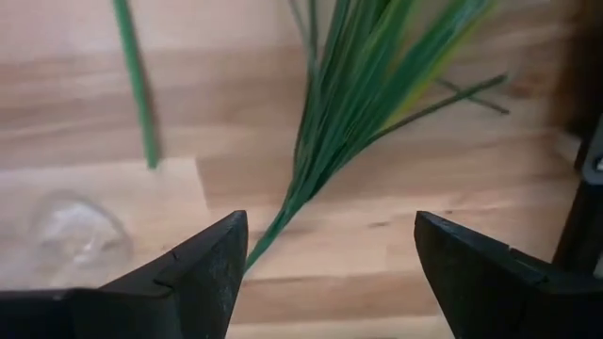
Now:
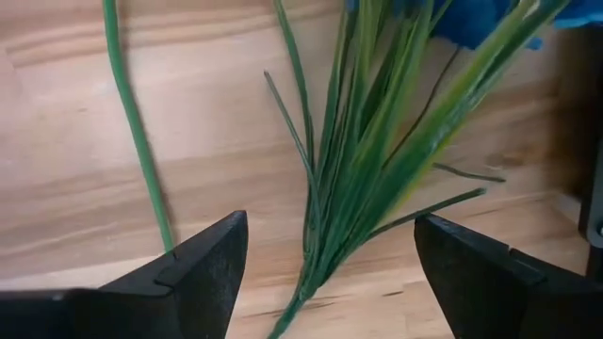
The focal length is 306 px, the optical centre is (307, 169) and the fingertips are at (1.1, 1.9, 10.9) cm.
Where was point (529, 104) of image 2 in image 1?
[546, 27]
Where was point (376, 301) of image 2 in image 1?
[359, 232]
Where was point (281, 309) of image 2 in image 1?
[262, 230]
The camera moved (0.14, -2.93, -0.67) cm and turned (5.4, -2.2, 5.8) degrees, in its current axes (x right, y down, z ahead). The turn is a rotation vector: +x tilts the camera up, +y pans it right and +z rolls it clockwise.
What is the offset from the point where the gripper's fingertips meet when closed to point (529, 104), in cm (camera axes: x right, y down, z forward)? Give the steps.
Match in image 1: (546, 27)
Lens distortion: small
Corrected for the turn = (546, 27) rotated by (-5.4, 2.2, -5.8) degrees = (541, 34)
Parallax in y = 34 - 104 = -70 px
Pixels from centre = 34 - 169 = -135 px
Depth = (focal length * move down - pixels from centre * move ahead) / parallax = (306 * (-2.93) - (-135) * (-0.67)) / (-70) = (-896.58 - 90.45) / (-70) = -987.03 / (-70) = 14.1 cm
Right of the camera ≈ 10.4 cm
Down from the camera ≈ -3.0 cm
Offset = (right, down, depth) - fingertips = (10.4, -3.0, 14.1) - (1.1, 1.9, 10.9) = (9.3, -4.9, 3.2) cm
Would the fingertips close on that exact spot? no
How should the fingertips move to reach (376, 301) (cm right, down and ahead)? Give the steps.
Match in image 1: (359, 232)
Lens distortion: small
Corrected for the turn = (359, 232) rotated by (-5.4, 2.2, -5.8) degrees = (380, 257)
Parallax in y = 257 - 301 = -44 px
Pixels from centre = 257 - 169 = 88 px
Depth = (focal length * move down - pixels from centre * move ahead) / parallax = (306 * (-2.93) - 88 * (-0.67)) / (-44) = (-896.58 - (-58.96)) / (-44) = -837.62 / (-44) = 19.0 cm
Right of the camera = (x - centre x) * depth / focal length = (376 - 307) * 19.0 / 306 = 4.3 cm
Down from the camera = (y - centre y) * depth / focal length = (301 - 169) * 19.0 / 306 = 8.2 cm
Offset = (right, down, depth) - fingertips = (4.3, 8.2, 19.0) - (1.1, 1.9, 10.9) = (3.2, 6.3, 8.1) cm
Would the fingertips close on that exact spot? no
